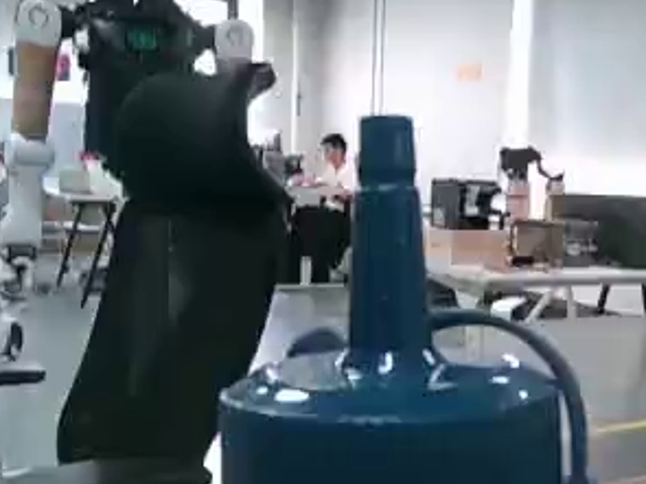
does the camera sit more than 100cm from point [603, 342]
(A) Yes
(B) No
A
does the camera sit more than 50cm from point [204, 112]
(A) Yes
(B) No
A
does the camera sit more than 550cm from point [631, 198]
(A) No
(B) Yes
A
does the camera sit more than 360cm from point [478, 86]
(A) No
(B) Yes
B
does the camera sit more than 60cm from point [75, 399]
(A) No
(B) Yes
B
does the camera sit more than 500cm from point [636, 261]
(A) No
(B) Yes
A
